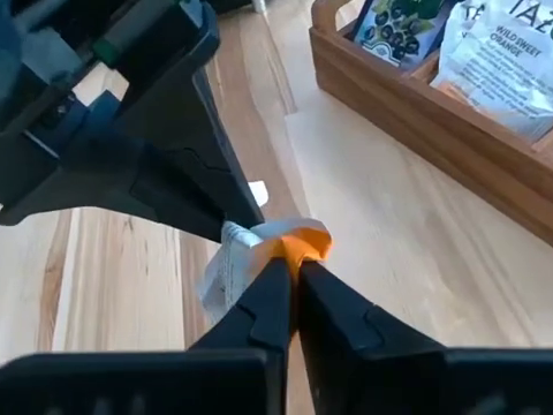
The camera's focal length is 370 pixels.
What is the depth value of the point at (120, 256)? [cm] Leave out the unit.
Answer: 24.9
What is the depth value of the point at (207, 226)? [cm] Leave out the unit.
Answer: 13.0
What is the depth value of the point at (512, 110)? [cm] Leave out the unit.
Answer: 19.3
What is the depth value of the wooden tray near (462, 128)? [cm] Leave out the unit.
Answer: 19.6
